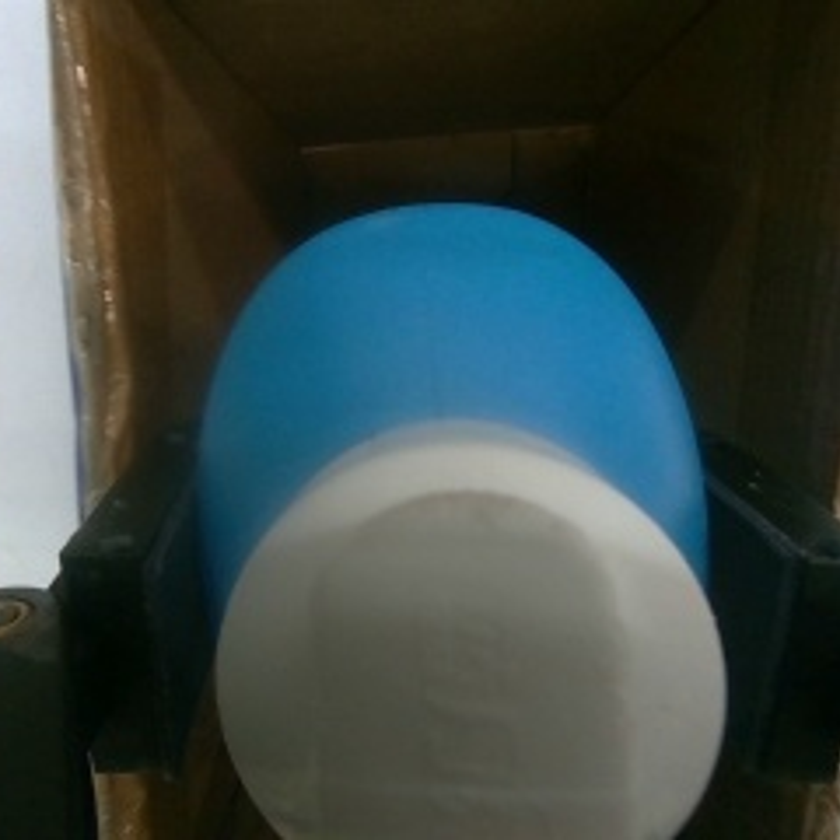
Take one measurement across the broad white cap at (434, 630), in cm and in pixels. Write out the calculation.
Physical size ≈ 3.9 cm
Endpoints: (221, 634), (711, 627)
Size in pixels = √((711 − 221)² + (634 − 627)²) = 490 px
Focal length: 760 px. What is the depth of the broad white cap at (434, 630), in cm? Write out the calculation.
Depth = focal length × physical size ÷ size in pixels = 760 × 3.9 ÷ 490 = 6.0 cm
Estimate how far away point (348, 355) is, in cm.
7.6
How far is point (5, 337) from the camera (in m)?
0.288
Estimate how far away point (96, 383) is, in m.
0.104
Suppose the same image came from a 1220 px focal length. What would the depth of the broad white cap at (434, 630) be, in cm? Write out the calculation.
Depth = focal length × physical size ÷ size in pixels = 1220 × 3.9 ÷ 490 = 9.7 cm
